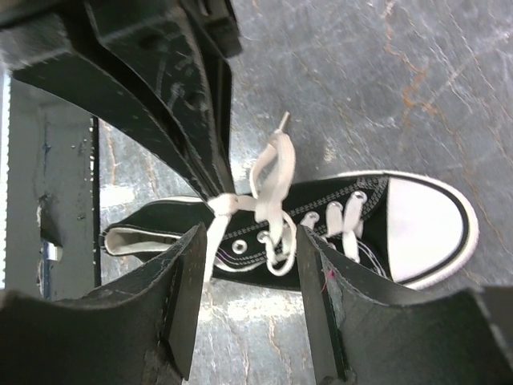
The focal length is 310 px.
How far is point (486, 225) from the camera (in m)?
0.220
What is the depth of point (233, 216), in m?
0.228
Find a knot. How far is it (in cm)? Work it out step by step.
Pixel: (225, 204)
Opposite edges: (208, 204), (238, 204)
Span in pixels = 238 − 208 = 30 px
Actual span ≈ 1.6 cm
Depth = focal length × actual span / span in pixels = 310 × 1.6 / 30 = 16.5 cm
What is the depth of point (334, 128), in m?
0.260
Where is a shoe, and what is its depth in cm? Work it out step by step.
Pixel: (405, 224)
Opposite edges: (102, 233), (477, 228)
Span in pixels = √((477 − 102)² + (233 − 228)²) = 375 px
Actual span ≈ 24.5 cm
Depth = focal length × actual span / span in pixels = 310 × 24.5 / 375 = 20.3 cm
